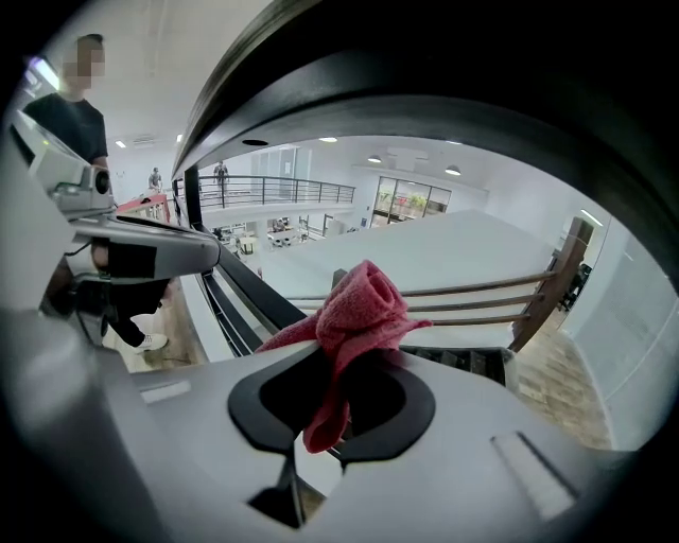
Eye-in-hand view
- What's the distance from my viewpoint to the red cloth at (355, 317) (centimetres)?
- It's roughly 9.2 centimetres from the lens.
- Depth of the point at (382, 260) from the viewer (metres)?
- I'd say 1.540 metres.
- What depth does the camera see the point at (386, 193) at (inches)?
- The depth is 257.4 inches.
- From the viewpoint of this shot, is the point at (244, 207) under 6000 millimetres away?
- Yes.
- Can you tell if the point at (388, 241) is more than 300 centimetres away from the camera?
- No.
